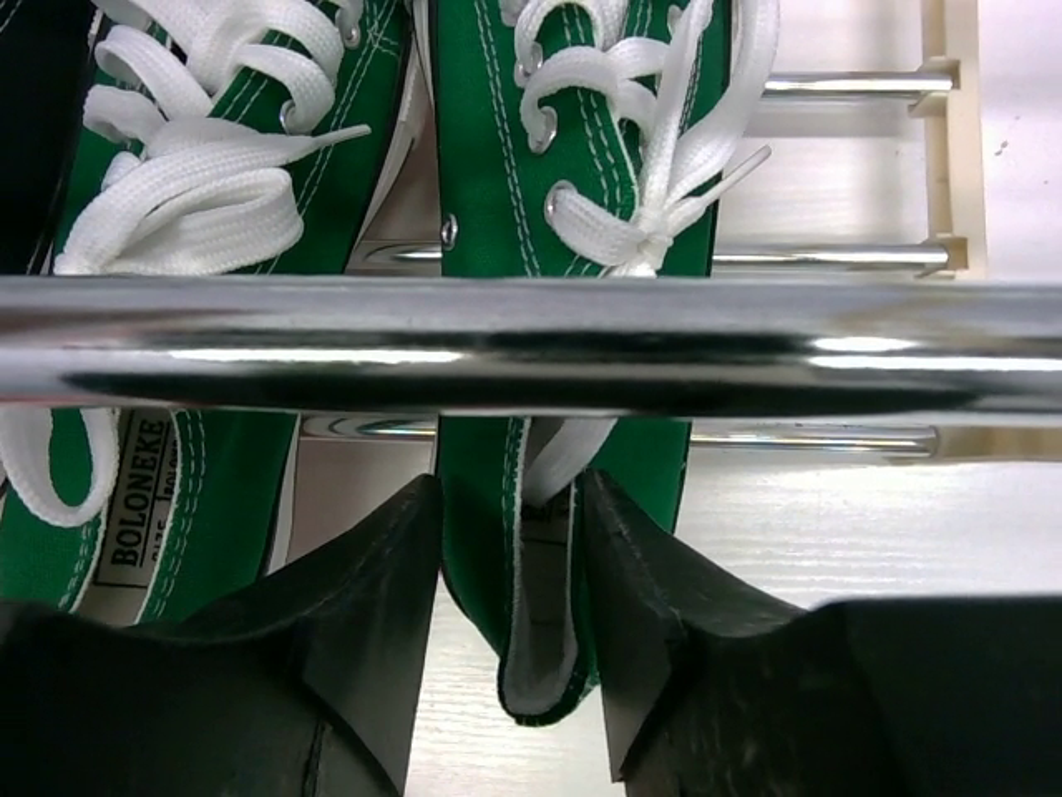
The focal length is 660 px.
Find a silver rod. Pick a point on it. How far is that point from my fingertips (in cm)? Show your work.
Where the fingertips would meet: at (511, 488), depth ≈ 14.9 cm
Silver rod: at (531, 341), depth ≈ 10.7 cm
Forward = object depth - fingertip depth = 10.7 - 14.9 = -4.2 cm
Right of the fingertips ≈ 0.5 cm
Down from the fingertips ≈ -2.9 cm
Total distance = √(forward² + right² + down²) = √((-4.2)² + 0.5² + (-2.9)²) = 5.1 cm
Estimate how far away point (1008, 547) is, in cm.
22.2
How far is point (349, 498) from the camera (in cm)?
23.6
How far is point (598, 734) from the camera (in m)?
0.22
